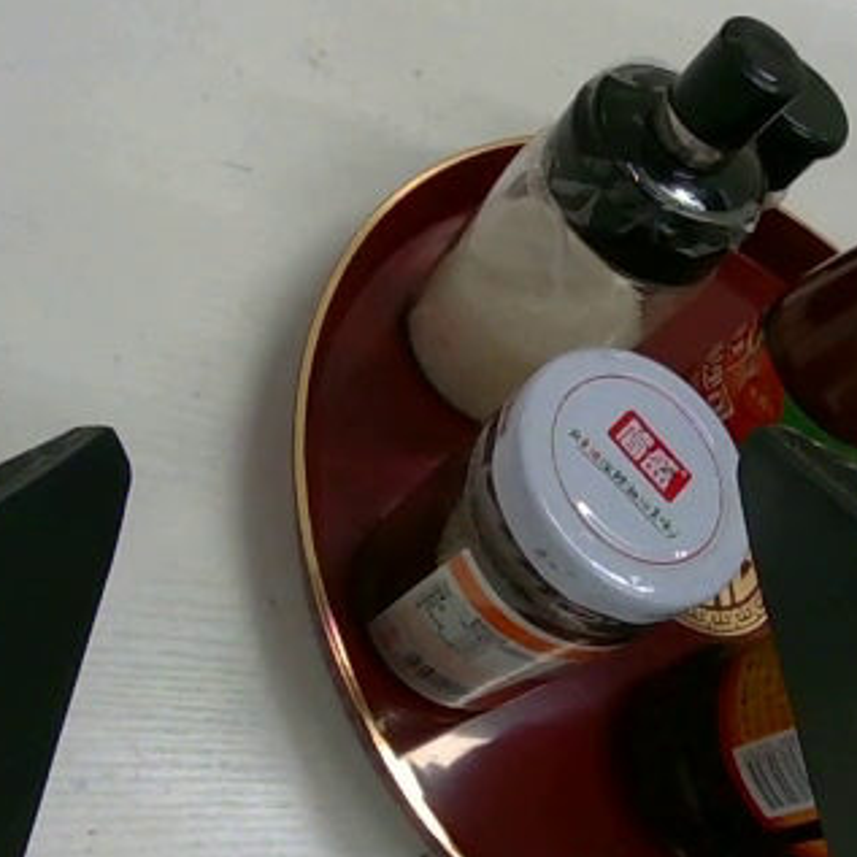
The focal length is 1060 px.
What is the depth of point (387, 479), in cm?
31.2
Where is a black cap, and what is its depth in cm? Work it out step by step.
Position in the image: (747, 74)
Opposite edges: (688, 131), (782, 38)
Span in the image = √((782 − 688)² + (131 − 38)²) = 132 px
True span ≈ 3.1 cm
Distance from the camera = focal length × true span ÷ span in the image = 1060 × 3.1 ÷ 132 = 24.9 cm
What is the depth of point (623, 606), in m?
0.21
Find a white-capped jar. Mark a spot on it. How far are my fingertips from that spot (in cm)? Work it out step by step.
Where the fingertips would meet: pixel (427, 452), depth ≈ 14.9 cm
White-capped jar: pixel (593, 528), depth ≈ 21.5 cm
Ahead = object depth − fingertip depth = 21.5 − 14.9 = 6.6 cm
Right of the fingertips ≈ 3.2 cm
Down from the fingertips ≈ 2.3 cm
Total distance = √(ahead² + right² + down²) = √(6.6² + 3.2² + 2.3²) = 7.7 cm
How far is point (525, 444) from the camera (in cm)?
21.9
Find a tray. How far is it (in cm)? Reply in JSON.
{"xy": [509, 790], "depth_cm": 27.8}
